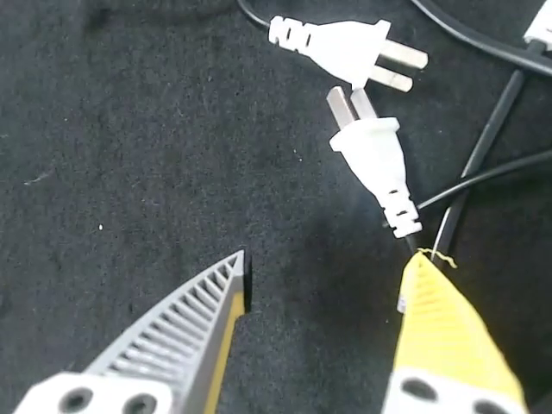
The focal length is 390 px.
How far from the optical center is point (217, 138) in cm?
16.5

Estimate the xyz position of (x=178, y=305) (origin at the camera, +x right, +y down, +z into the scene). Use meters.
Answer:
(-0.022, 0.026, 0.097)

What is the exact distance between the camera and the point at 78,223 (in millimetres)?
182

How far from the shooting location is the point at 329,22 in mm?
155

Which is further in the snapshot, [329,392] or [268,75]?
[268,75]

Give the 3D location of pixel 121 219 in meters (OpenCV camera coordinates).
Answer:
(-0.065, 0.008, 0.175)

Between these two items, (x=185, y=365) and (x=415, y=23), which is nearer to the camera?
(x=185, y=365)

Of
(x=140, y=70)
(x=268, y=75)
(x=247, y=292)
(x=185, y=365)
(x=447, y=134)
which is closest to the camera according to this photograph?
(x=185, y=365)

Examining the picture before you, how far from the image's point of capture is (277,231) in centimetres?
15.1

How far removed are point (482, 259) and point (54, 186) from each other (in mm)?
184

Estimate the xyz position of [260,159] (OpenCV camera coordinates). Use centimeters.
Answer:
(-0.3, -1.7, 15.7)

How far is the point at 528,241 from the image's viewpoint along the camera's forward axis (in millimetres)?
124

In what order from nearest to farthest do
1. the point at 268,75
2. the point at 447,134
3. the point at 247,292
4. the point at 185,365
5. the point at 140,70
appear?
the point at 185,365
the point at 247,292
the point at 447,134
the point at 268,75
the point at 140,70

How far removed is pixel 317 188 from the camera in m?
0.15

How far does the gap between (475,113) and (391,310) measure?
73 mm

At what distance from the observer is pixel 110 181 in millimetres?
179

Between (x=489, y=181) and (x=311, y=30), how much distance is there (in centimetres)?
7.8

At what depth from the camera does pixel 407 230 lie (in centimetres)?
12.3

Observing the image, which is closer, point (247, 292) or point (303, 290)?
point (247, 292)

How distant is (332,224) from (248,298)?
0.04 metres

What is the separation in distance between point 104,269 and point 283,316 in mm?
84

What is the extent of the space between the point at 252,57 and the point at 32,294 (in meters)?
0.15

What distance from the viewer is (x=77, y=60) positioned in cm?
19.5
